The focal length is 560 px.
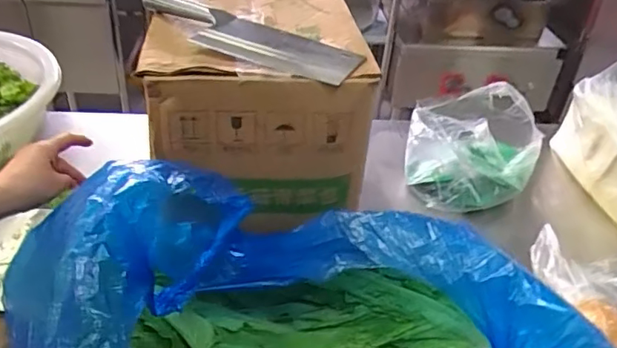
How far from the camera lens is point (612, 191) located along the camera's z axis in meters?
1.010

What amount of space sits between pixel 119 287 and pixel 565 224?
0.927 m

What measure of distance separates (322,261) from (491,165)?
550mm

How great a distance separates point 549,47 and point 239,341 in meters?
2.292

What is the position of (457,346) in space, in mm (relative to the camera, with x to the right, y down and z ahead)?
(165, 191, 631)

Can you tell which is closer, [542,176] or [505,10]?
[542,176]

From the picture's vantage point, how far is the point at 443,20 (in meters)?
2.431

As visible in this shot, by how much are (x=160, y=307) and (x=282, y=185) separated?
25.0cm

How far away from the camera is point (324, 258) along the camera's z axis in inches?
22.79

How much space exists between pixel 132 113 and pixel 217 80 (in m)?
0.630

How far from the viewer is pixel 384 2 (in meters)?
2.705

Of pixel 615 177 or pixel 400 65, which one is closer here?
pixel 615 177

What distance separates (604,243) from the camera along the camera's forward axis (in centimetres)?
102.5

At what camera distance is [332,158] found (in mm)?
669

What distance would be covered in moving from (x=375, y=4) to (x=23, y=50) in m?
1.944

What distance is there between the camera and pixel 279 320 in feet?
2.116

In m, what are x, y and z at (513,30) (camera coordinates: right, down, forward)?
(0.867, -0.611, 2.474)

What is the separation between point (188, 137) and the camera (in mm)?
650

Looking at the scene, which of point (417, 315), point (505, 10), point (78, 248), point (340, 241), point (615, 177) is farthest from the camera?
point (505, 10)

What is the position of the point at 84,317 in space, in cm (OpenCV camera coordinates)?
(-14.8, 9.4, 35.4)

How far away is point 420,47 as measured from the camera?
8.192 ft

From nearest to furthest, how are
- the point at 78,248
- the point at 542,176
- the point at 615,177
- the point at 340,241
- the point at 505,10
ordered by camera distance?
1. the point at 78,248
2. the point at 340,241
3. the point at 615,177
4. the point at 542,176
5. the point at 505,10

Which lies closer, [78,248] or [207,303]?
[78,248]
